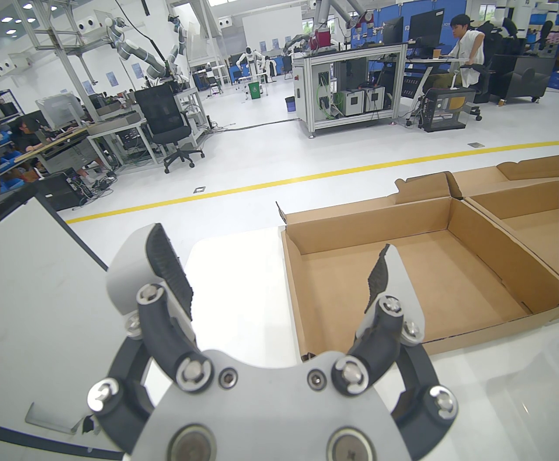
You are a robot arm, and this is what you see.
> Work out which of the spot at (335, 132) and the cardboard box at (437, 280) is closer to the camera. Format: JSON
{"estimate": "cardboard box at (437, 280)"}
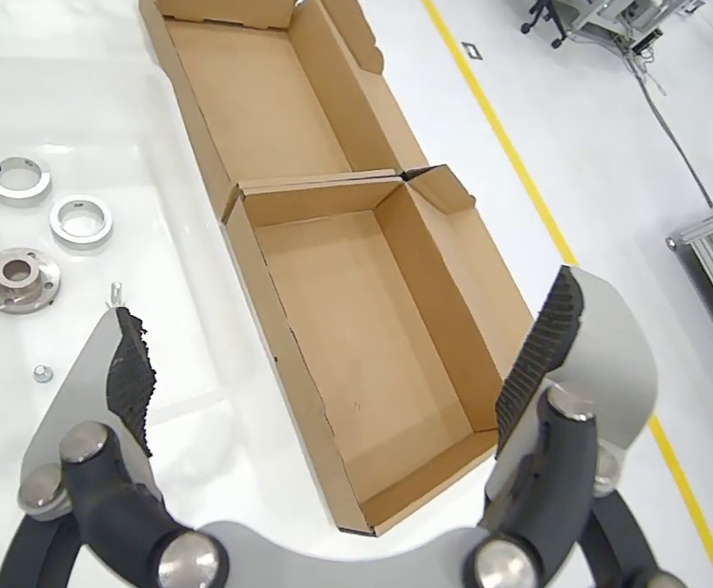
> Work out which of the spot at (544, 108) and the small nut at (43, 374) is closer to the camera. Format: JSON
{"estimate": "small nut at (43, 374)"}
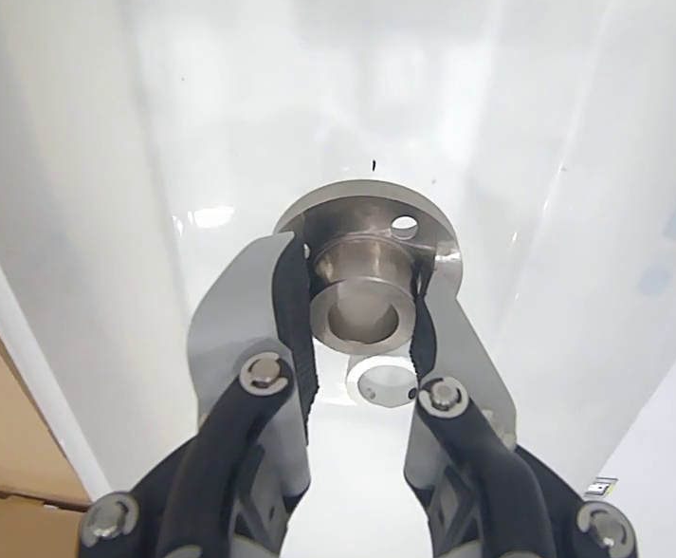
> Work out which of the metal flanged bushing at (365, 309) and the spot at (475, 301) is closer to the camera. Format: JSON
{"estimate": "metal flanged bushing at (365, 309)"}
